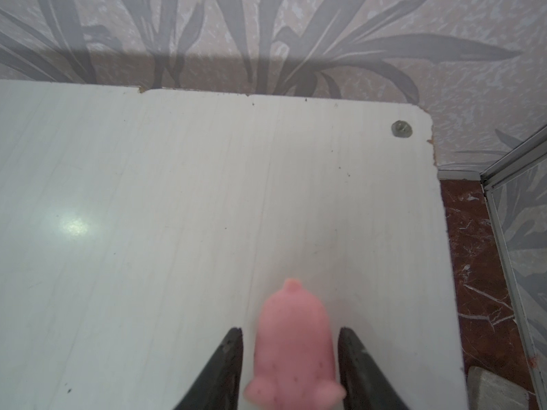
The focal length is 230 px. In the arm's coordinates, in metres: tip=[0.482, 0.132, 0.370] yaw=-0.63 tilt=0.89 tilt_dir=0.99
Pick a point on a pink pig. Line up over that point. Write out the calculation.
Pink pig: at (293, 354)
Where the gripper would land: (284, 339)
Error right in the image ~ 0.004 m
Error up in the image ~ -0.003 m
Image right, in the arm's axes = (cos(yaw), sin(yaw)) = (cos(-0.63), sin(-0.63)) = (0.808, -0.589)
Image up, in the arm's axes = (-sin(yaw), cos(yaw)) = (0.589, 0.808)
Move = error right * image right + error up * image up = 0.004 * (0.808, -0.589) + (-0.003) * (0.589, 0.808) = (0.001, -0.005) m
Target = tip + move = (0.482, 0.132) + (0.001, -0.005) = (0.483, 0.127) m
Distance to move = sqrt(0.001**2 + (-0.005)**2) = 0.005 m
Lined up to begin with (within 0.02 m)? 0.005 < 0.02, so yes
